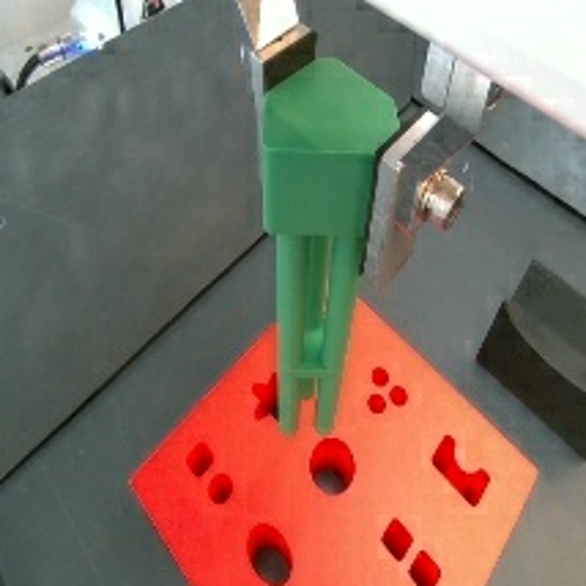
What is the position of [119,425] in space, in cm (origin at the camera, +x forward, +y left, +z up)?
(40.4, 16.3, -9.4)

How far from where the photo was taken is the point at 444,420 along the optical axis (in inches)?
13.83

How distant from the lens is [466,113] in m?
0.106

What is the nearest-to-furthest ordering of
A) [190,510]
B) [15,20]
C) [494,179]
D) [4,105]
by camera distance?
1. [190,510]
2. [4,105]
3. [494,179]
4. [15,20]

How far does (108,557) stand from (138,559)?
0.99 inches

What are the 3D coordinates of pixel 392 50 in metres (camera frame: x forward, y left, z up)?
(0.603, -0.141, 0.257)

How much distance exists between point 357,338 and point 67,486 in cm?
27.5

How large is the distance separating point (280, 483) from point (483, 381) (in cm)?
22.6

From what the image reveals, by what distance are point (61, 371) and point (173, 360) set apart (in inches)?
3.96

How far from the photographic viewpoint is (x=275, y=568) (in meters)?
0.338

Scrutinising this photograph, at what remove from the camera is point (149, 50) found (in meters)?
0.432

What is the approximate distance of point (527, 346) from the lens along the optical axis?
1.236 feet

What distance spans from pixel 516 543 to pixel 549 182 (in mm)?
357

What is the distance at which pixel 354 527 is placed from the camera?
1.024 feet

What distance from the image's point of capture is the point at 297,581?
11.63 inches

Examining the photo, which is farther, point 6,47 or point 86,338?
point 6,47

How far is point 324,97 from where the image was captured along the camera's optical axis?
0.133m

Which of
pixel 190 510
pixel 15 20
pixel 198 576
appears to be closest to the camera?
pixel 198 576

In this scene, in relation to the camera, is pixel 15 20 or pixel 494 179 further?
pixel 15 20

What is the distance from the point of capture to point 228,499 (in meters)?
0.323

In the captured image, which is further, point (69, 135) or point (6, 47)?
point (6, 47)

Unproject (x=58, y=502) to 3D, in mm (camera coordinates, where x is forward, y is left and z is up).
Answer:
(371, 202, -136)

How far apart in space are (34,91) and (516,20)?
1.387ft
